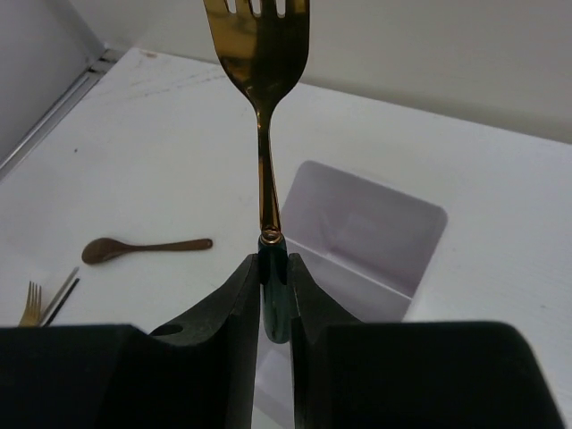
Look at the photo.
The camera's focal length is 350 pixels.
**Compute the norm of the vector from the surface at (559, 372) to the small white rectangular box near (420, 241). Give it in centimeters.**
14.7

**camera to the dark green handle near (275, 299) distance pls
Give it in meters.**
0.134

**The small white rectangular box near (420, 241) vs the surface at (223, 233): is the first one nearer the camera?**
Yes.

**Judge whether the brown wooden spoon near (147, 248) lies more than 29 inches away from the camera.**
No.

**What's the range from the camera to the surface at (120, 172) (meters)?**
0.457

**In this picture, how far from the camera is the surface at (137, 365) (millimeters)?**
36

